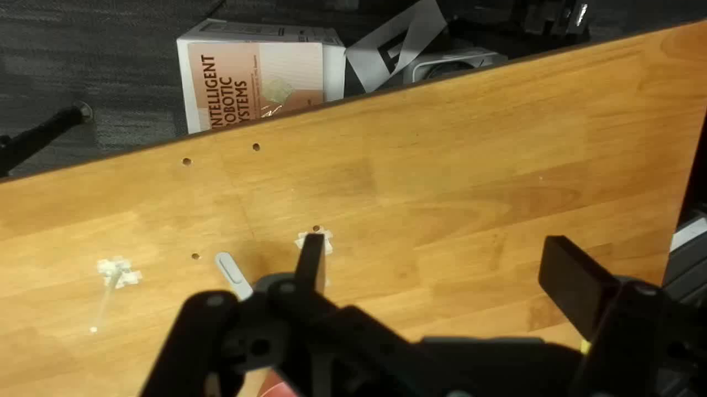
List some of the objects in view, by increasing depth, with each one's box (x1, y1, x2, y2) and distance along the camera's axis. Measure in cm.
white plastic device: [215, 252, 253, 301]; 48.5 cm
white paper sheet: [346, 0, 446, 92]; 115.5 cm

